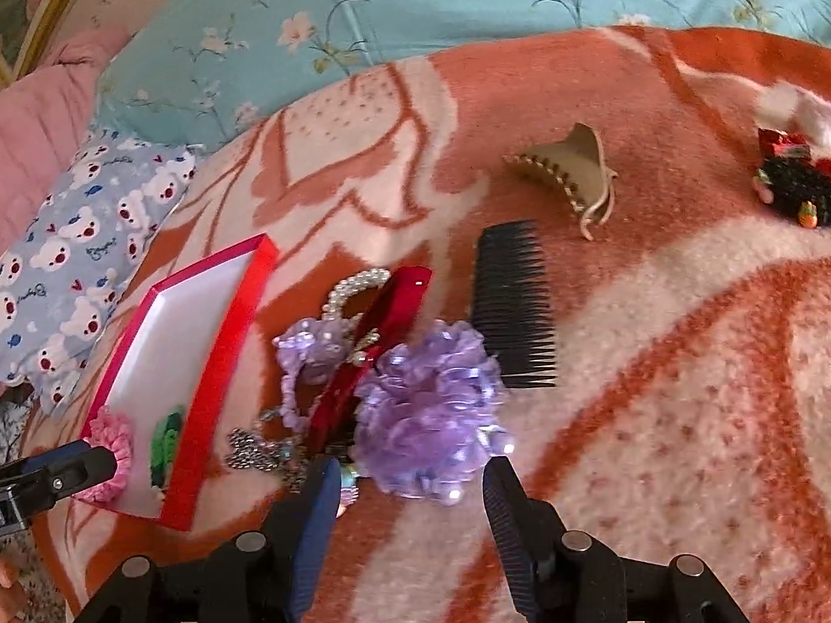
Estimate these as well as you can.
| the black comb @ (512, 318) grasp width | 44 millimeters |
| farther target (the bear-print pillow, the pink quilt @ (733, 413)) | the bear-print pillow |
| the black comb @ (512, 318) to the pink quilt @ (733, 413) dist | 121 millimeters |
